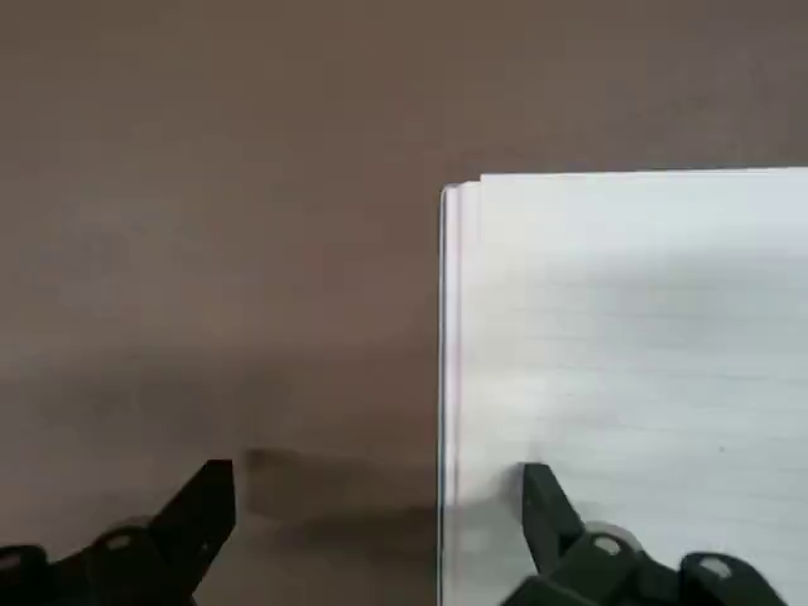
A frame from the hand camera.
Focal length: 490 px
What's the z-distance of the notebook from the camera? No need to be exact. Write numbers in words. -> One hundred thirty-nine millimetres.
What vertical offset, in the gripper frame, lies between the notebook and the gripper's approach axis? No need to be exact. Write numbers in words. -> Up fifty-two millimetres.
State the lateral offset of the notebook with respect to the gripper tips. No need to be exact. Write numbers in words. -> Right seventy millimetres.
